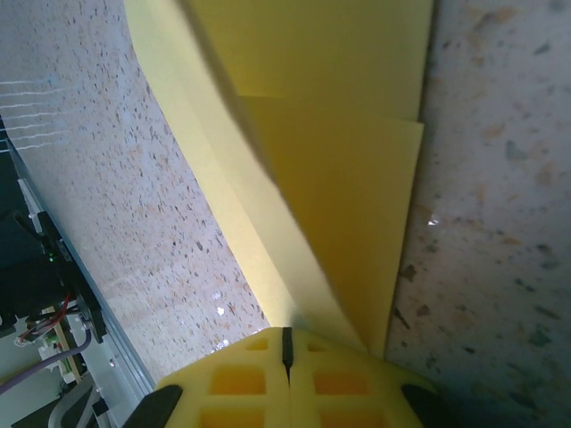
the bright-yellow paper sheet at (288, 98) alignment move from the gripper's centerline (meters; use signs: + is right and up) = (-0.001, 0.063)
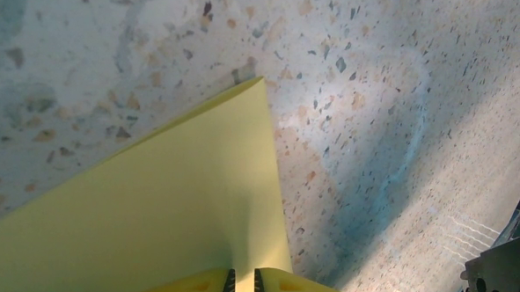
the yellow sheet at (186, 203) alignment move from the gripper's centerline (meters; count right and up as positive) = (-0.012, 0.032)
